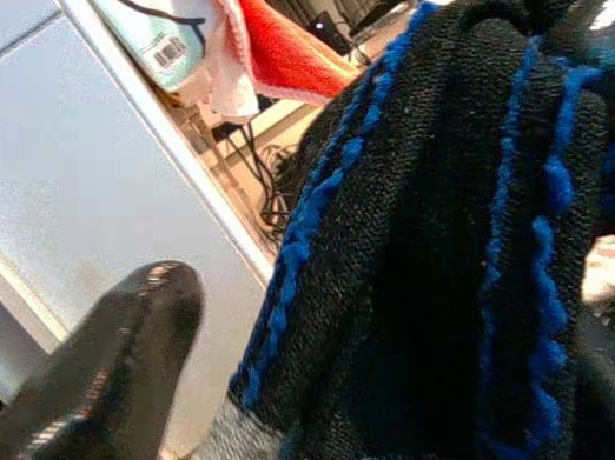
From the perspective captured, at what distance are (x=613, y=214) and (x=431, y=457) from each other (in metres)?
0.047

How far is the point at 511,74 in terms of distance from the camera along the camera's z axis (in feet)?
0.217

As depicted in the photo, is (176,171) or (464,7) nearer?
(464,7)

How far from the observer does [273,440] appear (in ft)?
0.217

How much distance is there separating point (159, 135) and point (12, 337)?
0.161 m

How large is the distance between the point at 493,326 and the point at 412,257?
0.59 inches

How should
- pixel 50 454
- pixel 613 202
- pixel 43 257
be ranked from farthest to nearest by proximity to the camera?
pixel 43 257, pixel 613 202, pixel 50 454

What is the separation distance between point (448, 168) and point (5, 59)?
314mm

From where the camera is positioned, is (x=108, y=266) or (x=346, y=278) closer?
(x=346, y=278)

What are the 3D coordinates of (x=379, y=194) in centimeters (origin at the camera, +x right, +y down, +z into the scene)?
(0.9, -0.4, 6.4)

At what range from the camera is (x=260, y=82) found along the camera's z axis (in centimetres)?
44.9

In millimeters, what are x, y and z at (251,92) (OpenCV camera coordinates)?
(-49, -119, 419)

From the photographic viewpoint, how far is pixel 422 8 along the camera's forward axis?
0.250 ft

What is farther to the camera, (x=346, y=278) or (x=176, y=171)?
(x=176, y=171)

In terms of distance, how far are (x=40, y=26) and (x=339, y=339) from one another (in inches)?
12.31

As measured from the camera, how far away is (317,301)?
0.063 metres

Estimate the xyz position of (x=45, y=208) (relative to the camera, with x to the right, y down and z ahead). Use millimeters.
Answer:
(-168, -13, 301)

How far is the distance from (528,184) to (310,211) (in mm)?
28

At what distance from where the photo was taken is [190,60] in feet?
1.223

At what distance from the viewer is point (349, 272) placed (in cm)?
6.2

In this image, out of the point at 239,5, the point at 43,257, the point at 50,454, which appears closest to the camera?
the point at 50,454

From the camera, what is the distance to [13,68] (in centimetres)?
28.9

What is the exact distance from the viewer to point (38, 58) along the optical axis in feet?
0.953
